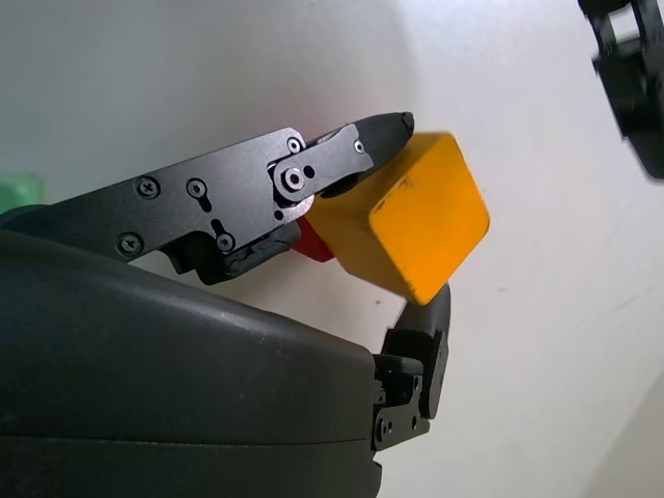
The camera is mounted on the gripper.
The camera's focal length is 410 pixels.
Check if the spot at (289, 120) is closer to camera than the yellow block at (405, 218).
No
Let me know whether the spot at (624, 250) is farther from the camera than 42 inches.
No
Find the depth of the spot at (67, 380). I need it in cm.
It's about 5 centimetres away.
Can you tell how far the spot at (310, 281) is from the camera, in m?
Close to 0.25 metres.
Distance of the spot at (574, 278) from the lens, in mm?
406 millimetres.
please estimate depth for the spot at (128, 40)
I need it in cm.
About 17 centimetres from the camera.
